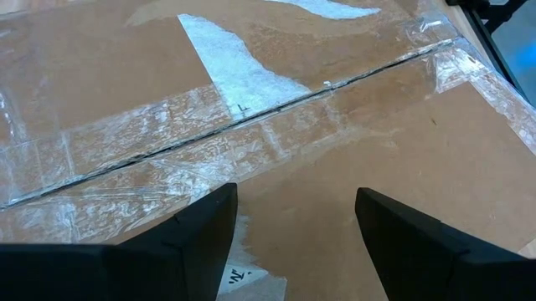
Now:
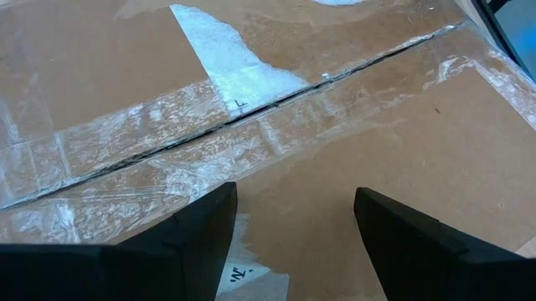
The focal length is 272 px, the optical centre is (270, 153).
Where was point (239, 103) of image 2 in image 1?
[242, 107]
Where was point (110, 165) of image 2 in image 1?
[113, 165]
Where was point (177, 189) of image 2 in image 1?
[179, 189]
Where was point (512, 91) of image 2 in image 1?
[505, 106]
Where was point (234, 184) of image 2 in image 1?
[234, 185]
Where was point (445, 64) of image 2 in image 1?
[442, 77]
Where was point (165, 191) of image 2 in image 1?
[166, 191]
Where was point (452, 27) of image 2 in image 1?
[449, 42]
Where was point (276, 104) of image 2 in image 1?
[278, 109]
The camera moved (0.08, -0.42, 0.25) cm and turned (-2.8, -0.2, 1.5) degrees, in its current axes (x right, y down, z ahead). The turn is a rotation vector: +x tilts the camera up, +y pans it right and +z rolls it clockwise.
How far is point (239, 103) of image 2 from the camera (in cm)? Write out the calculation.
Same point in image 1: (242, 107)
Lens distortion: small
Corrected for the turn = (242, 107) rotated by (2.8, 0.2, -1.5) degrees = (241, 94)
Shift in y = 94 − 103 = -9 px, too small to triangulate
Depth ≈ 13.6 cm
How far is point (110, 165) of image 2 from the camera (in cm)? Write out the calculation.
Same point in image 1: (113, 165)
Lens distortion: small
Corrected for the turn = (113, 165) rotated by (2.8, 0.2, -1.5) degrees = (115, 156)
Shift in y = 156 − 165 = -9 px, too small to triangulate
Depth ≈ 12.6 cm
